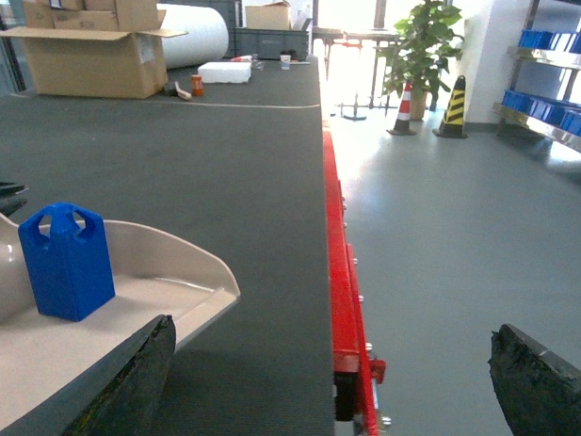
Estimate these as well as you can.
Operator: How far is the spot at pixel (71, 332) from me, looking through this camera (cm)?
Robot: Around 31.9 centimetres.
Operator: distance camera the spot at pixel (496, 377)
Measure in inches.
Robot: Estimated at 3.8 inches.
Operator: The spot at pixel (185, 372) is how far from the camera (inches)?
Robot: I'd estimate 14.9 inches.
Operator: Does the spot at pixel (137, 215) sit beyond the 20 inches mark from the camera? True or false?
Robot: true
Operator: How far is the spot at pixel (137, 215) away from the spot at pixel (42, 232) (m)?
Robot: Roughly 0.371 metres in a straight line.
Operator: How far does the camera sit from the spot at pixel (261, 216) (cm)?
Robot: Around 69.6 centimetres.
